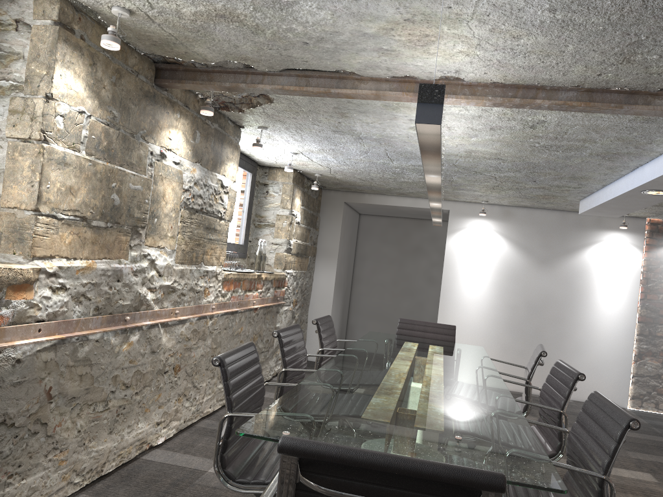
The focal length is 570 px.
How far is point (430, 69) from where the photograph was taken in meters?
2.61

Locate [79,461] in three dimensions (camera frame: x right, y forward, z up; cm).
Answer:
(-117, 268, -99)

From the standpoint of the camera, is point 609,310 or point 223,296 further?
point 609,310

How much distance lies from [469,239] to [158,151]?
14.9 ft

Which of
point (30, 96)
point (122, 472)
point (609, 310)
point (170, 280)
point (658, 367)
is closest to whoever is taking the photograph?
point (30, 96)

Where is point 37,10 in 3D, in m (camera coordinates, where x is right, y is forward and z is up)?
(-1.16, 2.27, 0.94)

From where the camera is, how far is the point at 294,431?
66.9 inches

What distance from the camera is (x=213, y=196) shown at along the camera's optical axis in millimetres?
3857

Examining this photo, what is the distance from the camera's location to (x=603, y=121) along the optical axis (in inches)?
122

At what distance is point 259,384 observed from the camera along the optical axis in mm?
2458

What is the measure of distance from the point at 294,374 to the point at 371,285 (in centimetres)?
531

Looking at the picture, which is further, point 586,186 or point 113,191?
point 586,186

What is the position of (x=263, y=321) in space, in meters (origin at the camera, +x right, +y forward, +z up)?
(-0.63, 5.32, -0.68)

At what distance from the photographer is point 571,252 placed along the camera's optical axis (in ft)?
21.7

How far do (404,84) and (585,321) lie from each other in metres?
4.81

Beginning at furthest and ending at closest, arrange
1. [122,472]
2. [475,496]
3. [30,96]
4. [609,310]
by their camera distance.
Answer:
1. [609,310]
2. [122,472]
3. [30,96]
4. [475,496]

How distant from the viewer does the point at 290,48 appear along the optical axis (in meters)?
2.56

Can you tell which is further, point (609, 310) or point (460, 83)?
point (609, 310)

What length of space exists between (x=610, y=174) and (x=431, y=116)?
11.1 ft

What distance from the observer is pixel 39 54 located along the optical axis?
89.4 inches

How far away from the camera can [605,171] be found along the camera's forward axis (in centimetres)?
431

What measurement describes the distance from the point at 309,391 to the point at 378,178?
12.7 feet

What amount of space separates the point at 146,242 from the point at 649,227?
557 cm
